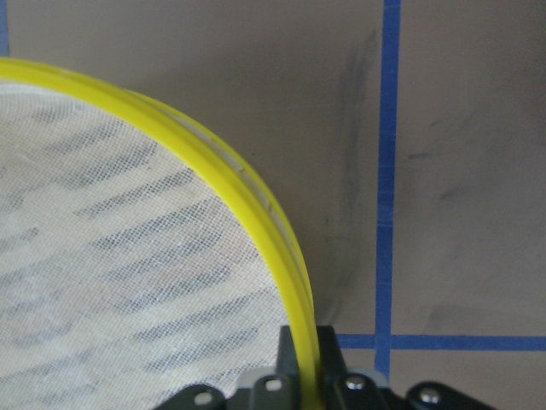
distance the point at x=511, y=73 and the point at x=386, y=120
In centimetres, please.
7.7 centimetres
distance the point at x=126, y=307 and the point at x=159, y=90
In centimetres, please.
13.8 centimetres
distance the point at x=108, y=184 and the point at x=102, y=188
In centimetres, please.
0.3 centimetres
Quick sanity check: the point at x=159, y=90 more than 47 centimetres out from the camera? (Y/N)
N
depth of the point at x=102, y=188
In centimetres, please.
15.6 centimetres
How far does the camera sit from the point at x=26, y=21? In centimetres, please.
24.4 centimetres
